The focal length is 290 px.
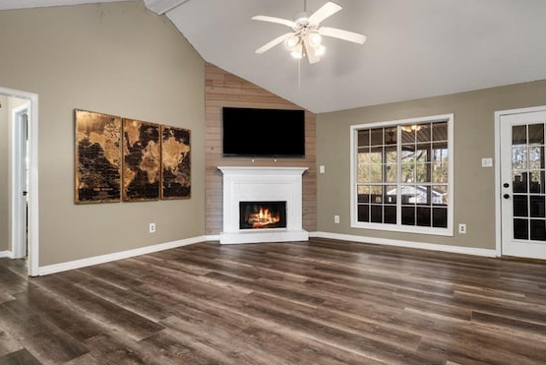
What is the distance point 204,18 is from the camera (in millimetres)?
4538

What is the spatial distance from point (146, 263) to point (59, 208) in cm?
119

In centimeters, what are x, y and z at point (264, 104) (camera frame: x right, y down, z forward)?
(-16, -146, 553)

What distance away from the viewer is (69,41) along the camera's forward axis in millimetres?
3653

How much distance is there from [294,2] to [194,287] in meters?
3.66

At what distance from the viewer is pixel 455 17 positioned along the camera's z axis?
3310mm

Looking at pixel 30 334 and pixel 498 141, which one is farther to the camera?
pixel 498 141

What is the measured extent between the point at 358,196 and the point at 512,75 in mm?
2823

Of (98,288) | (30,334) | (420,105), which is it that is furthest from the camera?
(420,105)

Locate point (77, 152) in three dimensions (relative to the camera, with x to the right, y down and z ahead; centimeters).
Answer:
(-242, -37, 372)

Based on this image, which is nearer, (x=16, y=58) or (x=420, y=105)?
(x=16, y=58)

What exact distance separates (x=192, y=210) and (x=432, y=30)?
438 cm

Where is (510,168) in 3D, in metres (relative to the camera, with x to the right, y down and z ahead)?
(3.37, -0.19, 3.98)

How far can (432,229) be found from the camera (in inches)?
178

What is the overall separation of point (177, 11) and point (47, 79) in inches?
83.3

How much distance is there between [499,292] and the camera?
2.65 m

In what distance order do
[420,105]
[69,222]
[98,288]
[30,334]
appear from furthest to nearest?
[420,105] → [69,222] → [98,288] → [30,334]

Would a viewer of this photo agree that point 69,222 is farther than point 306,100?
No

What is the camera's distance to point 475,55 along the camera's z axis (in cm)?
368

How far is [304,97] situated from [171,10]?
2522 mm

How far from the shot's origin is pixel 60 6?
3.57 metres

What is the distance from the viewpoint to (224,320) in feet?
7.20

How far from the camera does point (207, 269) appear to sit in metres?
3.55
